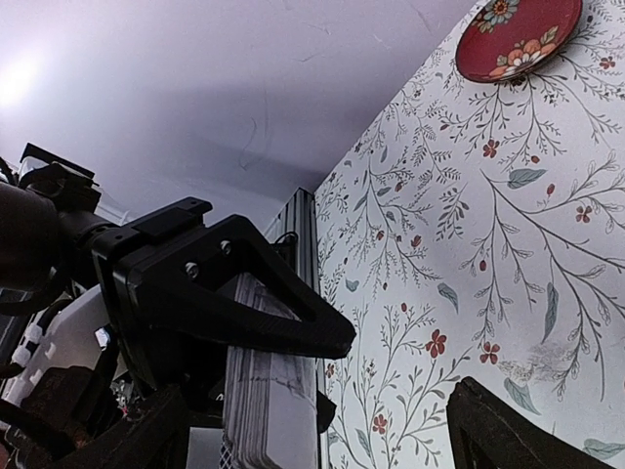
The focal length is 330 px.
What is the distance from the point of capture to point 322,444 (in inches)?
10.41

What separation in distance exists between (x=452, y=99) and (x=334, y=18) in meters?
0.24

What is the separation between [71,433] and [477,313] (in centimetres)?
22.6

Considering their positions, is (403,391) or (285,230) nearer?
(403,391)

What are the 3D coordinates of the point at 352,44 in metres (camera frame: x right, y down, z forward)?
(0.058, -0.288, 0.453)

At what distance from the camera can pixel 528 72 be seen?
0.755 ft

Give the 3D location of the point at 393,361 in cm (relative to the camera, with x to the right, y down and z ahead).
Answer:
(6.2, 10.2, 24.6)

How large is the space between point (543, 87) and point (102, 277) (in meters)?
0.32

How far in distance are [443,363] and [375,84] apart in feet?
1.44

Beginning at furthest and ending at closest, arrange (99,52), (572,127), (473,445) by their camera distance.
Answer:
1. (99,52)
2. (572,127)
3. (473,445)

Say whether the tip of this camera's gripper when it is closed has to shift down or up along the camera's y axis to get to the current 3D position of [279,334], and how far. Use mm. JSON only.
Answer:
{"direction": "up", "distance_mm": 18}

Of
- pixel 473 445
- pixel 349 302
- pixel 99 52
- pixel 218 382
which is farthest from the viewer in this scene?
pixel 99 52

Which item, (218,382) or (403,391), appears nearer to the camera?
(218,382)

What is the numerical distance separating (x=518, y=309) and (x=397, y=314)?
10.9 centimetres

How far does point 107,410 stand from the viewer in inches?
3.78

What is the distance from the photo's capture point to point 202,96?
500 mm

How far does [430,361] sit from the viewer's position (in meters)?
0.21

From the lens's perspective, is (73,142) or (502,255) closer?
(502,255)

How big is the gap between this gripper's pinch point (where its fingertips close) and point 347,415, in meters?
0.20

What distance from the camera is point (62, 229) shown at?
15.6 cm

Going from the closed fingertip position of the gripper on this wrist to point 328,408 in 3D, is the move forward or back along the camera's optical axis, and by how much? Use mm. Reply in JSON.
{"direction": "forward", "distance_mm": 38}

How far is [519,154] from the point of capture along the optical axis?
0.711ft

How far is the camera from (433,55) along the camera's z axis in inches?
15.54

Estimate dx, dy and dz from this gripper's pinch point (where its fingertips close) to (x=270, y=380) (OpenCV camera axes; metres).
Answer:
(-0.015, -0.005, 0.005)

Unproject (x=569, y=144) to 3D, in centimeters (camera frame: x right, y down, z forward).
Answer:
(17.6, -6.1, 17.7)

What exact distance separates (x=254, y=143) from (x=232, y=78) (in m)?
0.12

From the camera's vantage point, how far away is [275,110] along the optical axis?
1.723 feet
